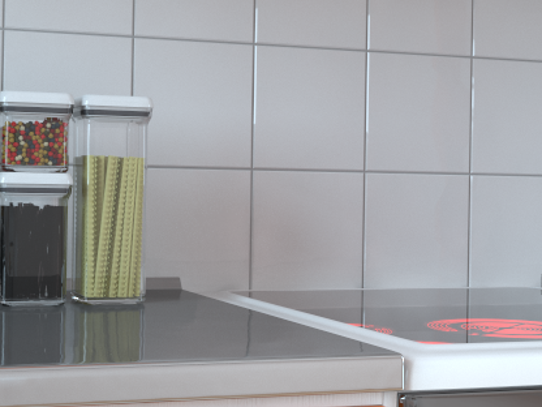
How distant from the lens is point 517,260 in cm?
190

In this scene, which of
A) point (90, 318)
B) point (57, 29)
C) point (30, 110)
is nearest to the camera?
point (90, 318)

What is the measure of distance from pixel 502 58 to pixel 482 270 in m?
0.34

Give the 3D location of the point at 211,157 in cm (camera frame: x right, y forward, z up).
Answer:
(-9, 170, 7)

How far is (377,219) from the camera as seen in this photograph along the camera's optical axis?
1.80 m

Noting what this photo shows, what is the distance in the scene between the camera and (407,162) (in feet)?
5.98

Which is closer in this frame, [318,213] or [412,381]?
[412,381]

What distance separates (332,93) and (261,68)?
0.12m

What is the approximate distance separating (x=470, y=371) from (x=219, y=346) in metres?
0.24

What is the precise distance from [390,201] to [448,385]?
29.5 inches

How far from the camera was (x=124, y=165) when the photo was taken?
4.70 ft

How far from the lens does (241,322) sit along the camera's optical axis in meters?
1.27

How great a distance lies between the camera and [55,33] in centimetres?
161

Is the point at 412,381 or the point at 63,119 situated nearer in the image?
the point at 412,381

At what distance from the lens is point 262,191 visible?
5.68ft

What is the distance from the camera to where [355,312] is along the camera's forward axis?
1.42 m

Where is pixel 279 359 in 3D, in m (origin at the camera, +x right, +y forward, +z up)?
(0.01, 1.02, -0.14)

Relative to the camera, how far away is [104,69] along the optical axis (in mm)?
1635

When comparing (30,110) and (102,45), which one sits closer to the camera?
(30,110)

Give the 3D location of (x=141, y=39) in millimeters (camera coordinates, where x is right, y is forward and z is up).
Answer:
(-187, 1655, 236)

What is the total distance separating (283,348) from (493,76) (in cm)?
94

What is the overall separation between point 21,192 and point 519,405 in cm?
63

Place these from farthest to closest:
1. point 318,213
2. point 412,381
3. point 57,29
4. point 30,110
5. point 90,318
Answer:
point 318,213
point 57,29
point 30,110
point 90,318
point 412,381
